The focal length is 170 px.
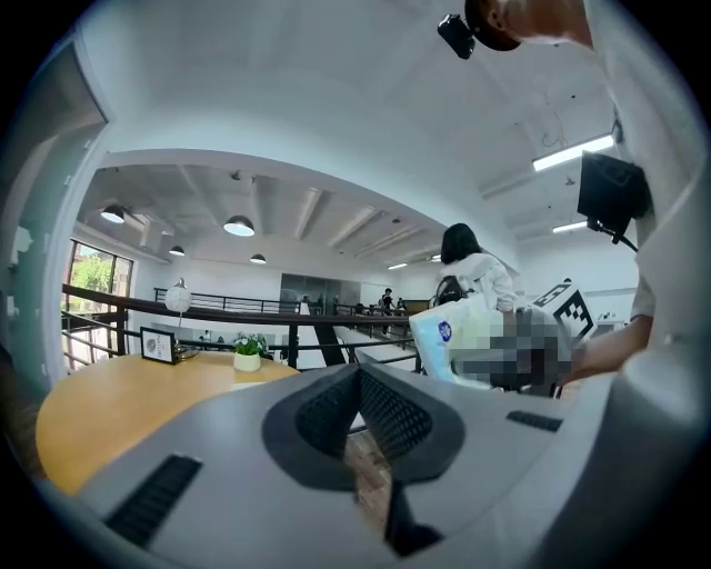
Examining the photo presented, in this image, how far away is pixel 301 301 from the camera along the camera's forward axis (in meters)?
6.219

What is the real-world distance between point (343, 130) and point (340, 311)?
599.9cm

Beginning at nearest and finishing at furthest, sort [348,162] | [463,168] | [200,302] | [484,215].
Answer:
[348,162] → [463,168] → [484,215] → [200,302]

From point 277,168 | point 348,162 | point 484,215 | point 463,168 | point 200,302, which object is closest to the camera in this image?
point 277,168

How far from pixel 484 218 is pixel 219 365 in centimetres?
411.5

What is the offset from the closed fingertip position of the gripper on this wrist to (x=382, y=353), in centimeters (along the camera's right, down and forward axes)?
(67.2, 176.1, 403.1)

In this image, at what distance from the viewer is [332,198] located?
369.0cm

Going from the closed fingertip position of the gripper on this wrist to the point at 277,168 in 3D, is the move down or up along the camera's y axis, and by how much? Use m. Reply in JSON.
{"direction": "up", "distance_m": 0.982}

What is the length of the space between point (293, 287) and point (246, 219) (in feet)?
13.419

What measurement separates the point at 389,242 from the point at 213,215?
5389 millimetres

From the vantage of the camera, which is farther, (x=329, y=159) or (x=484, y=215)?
(x=484, y=215)

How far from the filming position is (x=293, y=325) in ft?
3.548

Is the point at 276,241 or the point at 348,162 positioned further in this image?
the point at 276,241

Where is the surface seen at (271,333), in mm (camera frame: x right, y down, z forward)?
(-2961, 1733, 5350)

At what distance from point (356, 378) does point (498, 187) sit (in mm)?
4029

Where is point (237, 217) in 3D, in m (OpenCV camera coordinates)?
(-1.833, -1.033, 2.153)

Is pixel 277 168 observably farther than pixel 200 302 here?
No

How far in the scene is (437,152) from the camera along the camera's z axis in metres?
2.015

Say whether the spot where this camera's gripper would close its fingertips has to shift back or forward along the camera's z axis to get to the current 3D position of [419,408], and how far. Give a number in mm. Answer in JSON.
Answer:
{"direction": "back", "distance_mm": 52}

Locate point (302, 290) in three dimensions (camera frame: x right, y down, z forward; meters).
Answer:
(-2.075, 0.242, 6.272)

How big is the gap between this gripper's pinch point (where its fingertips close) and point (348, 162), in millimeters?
1677

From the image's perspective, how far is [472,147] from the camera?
1.818 metres

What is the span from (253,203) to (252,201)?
0.410 feet

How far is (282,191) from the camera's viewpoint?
335.1 cm

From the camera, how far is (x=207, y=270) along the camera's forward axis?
4681 mm

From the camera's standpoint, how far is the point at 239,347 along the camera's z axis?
2.071 feet

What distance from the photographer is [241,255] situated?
5.093m
